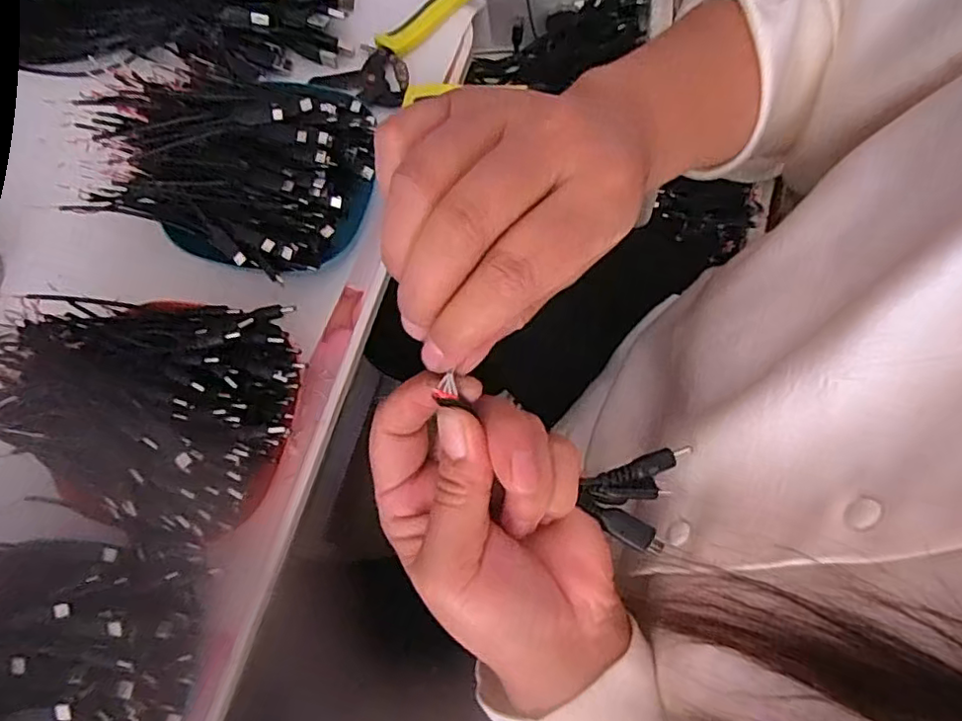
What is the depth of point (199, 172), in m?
0.351
